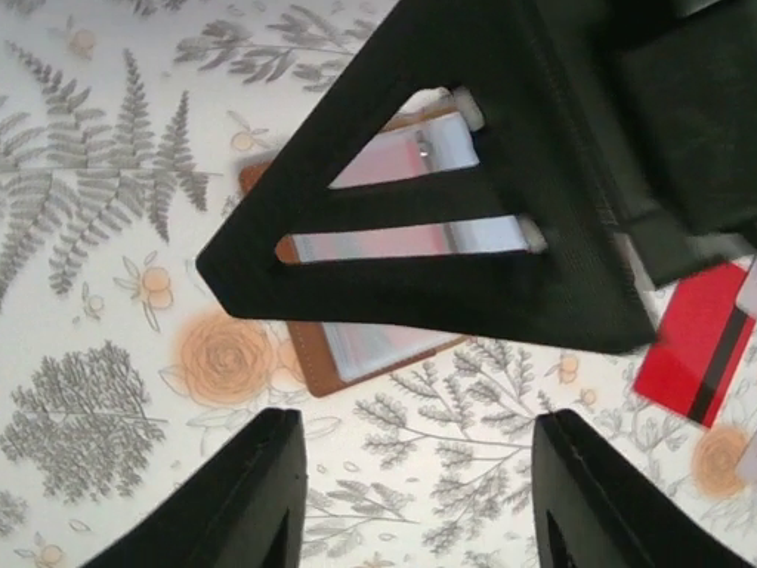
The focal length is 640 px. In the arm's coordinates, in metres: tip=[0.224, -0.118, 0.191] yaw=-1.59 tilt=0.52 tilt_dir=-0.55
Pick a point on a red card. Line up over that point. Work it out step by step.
Red card: pixel (686, 369)
Where the gripper would land: (299, 297)
Error right in the image ≈ 0.196 m
Error up in the image ≈ -0.046 m
Image right, in the arm's axes = (cos(yaw), sin(yaw)) = (cos(-1.59), sin(-1.59)) = (-0.019, -1.000)
Image up, in the arm's axes = (-sin(yaw), cos(yaw)) = (1.000, -0.019)
Move = error right × image right + error up × image up = 0.196 × (-0.019, -1.000) + (-0.046) × (1.000, -0.019) = (-0.050, -0.195) m
New position = tip + move = (0.224, -0.118) + (-0.050, -0.195) = (0.174, -0.313) m
Length of the move = √((-0.050)² + (-0.195)²) = 0.201 m
Lined up to begin with (within 0.02 m)? 0.201 ≥ 0.02, so no
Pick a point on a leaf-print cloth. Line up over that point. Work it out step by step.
Leaf-print cloth: pixel (73, 24)
Where the gripper would land: (299, 297)
Error right in the image ≈ -0.088 m
Error up in the image ≈ 0.111 m
Image right, in the arm's axes = (cos(yaw), sin(yaw)) = (cos(-1.59), sin(-1.59)) = (-0.019, -1.000)
Image up, in the arm's axes = (-sin(yaw), cos(yaw)) = (1.000, -0.019)
Move = error right × image right + error up × image up = -0.088 × (-0.019, -1.000) + 0.111 × (1.000, -0.019) = (0.113, 0.086) m
New position = tip + move = (0.224, -0.118) + (0.113, 0.086) = (0.337, -0.032) m
Length of the move = √(0.113² + 0.086²) = 0.142 m
Lined up to begin with (within 0.02 m)? 0.142 ≥ 0.02, so no
